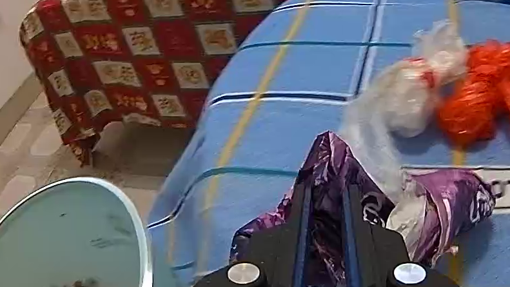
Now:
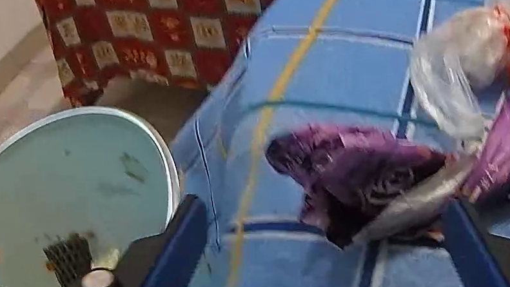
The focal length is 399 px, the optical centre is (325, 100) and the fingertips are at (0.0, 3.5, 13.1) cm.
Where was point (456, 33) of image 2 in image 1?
[381, 91]
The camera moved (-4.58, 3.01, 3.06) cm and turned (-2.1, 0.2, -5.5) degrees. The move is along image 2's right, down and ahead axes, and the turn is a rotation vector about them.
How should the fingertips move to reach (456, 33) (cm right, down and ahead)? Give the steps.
Same point in image 1: (381, 91)
Lens distortion: too large to triangulate
Depth by eye ≈ 23.8 cm
Right of the camera ≈ 8.3 cm
Down from the camera ≈ -4.2 cm
From the fingertips = (right, down, depth) − fingertips = (8.3, -4.2, 23.8) − (0.0, 3.5, 13.1) = (8.3, -7.7, 10.7) cm
Between the fingers? no
